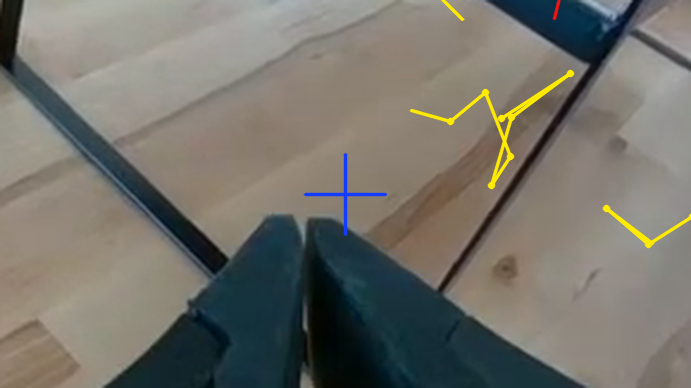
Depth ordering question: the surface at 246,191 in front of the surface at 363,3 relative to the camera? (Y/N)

Y.

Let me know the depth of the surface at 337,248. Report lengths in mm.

95

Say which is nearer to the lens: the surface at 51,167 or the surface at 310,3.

surface at 51,167

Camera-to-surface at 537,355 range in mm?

309

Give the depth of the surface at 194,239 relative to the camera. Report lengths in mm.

285

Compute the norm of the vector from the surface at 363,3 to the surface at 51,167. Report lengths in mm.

235

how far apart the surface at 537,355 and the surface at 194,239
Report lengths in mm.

136

